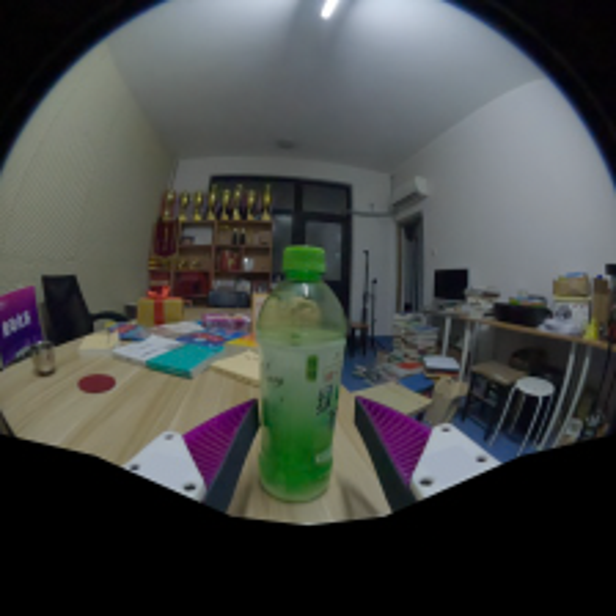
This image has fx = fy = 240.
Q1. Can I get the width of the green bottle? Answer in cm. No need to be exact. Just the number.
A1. 5

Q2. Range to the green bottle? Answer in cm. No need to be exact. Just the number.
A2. 13

